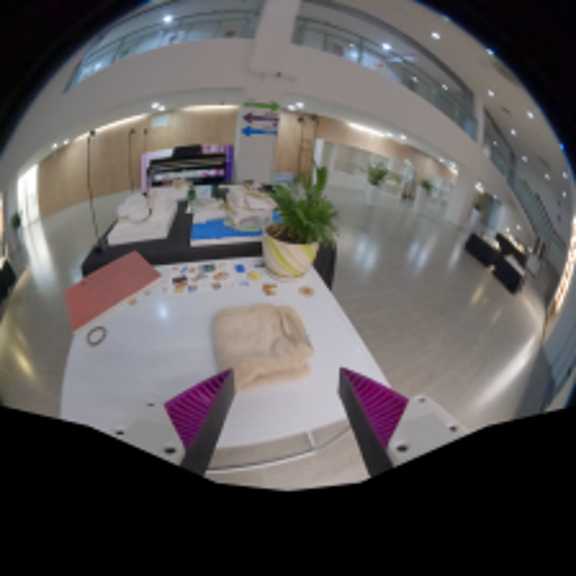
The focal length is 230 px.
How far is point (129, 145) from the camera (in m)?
3.331
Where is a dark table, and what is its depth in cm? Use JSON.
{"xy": [160, 253], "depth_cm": 81.9}
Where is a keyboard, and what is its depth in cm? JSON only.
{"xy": [186, 165], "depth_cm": 302.5}
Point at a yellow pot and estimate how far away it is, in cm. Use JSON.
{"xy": [297, 237], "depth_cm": 69.5}
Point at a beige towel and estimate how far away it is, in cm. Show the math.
Location: (261, 345)
Opposite edges: (214, 353), (304, 332)
Size in the image = sqrt((304 - 214)^2 + (353 - 332)^2) = 92 px
True size: about 20.5 cm
Depth = focal length * true size / size in the image = 230 * 20.5 / 92 = 51.2 cm
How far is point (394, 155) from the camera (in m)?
5.467
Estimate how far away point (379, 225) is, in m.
3.944
